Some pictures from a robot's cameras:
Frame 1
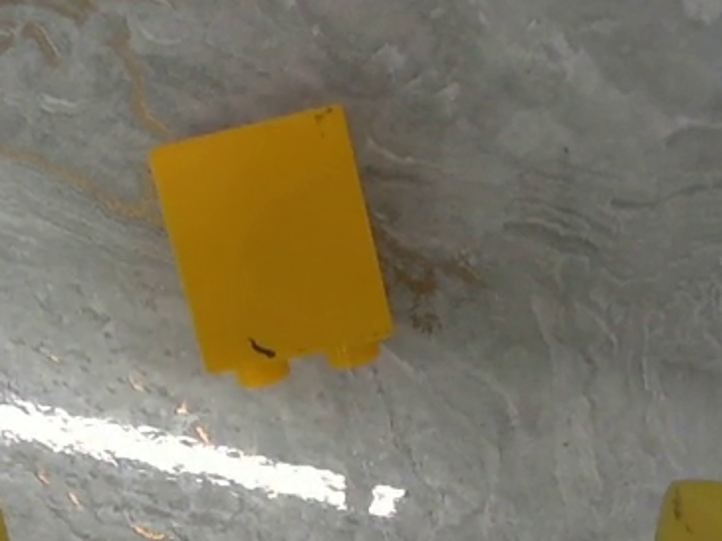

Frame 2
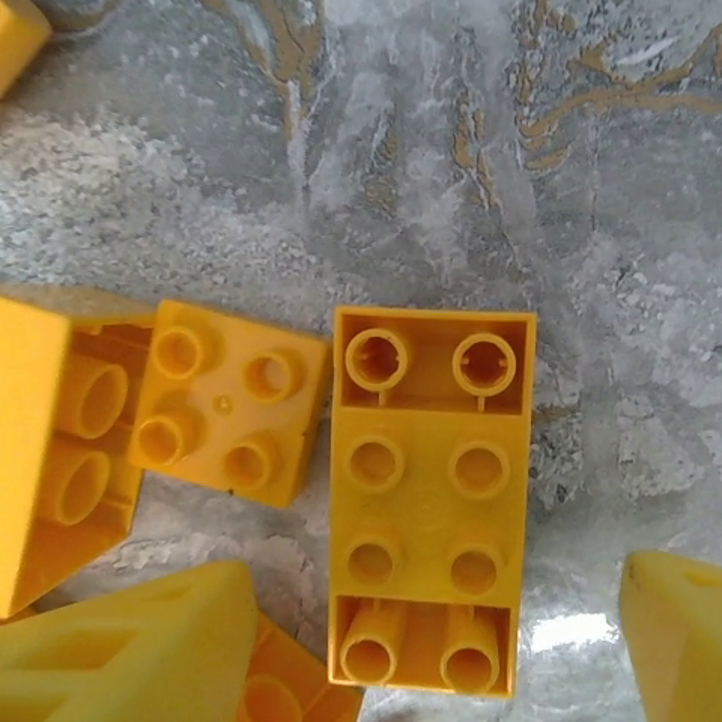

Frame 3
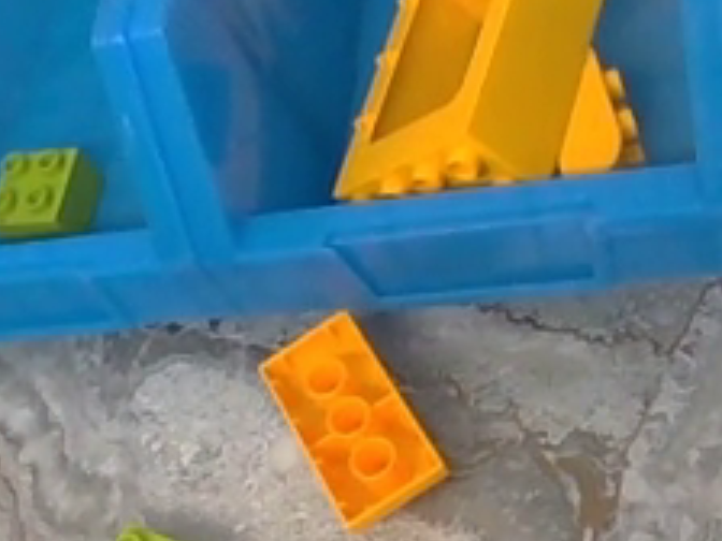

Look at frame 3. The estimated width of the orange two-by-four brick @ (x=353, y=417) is 3.2 centimetres.
